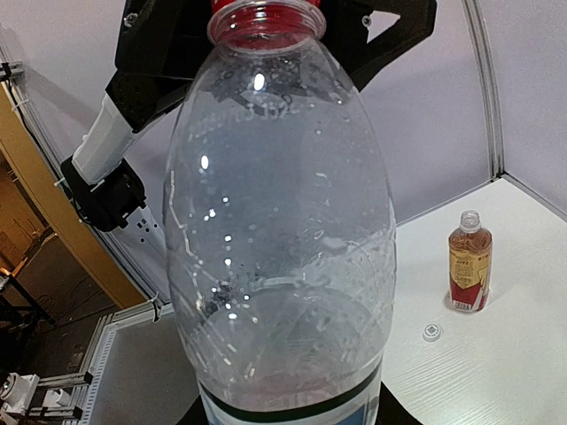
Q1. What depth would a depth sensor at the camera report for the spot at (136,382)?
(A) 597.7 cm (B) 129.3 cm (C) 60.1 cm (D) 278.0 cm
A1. C

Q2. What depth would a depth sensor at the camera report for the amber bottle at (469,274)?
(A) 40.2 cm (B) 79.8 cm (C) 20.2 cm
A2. A

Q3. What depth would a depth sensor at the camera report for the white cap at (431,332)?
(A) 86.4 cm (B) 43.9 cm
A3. B

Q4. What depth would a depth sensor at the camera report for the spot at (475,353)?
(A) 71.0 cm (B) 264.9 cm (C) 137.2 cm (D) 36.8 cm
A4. D

